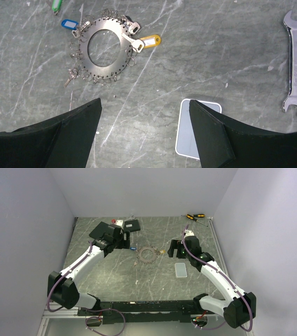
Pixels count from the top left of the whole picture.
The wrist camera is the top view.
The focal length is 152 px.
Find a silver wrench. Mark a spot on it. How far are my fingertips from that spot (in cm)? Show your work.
Where the fingertips would meet: at (145, 102), depth: about 14.9 cm
Silver wrench: at (290, 59), depth: about 25.0 cm
Ahead = object depth - fingertip depth = 25.0 - 14.9 = 10.1 cm
Right of the fingertips: about 23.6 cm
Down from the fingertips: about -5.8 cm
Total distance = sqrt(ahead^2 + right^2 + down^2) = sqrt(10.1^2 + 23.6^2 + (-5.8)^2) = 26.3 cm
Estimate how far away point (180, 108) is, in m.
0.276
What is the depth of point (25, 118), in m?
0.410
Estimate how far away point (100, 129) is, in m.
0.346
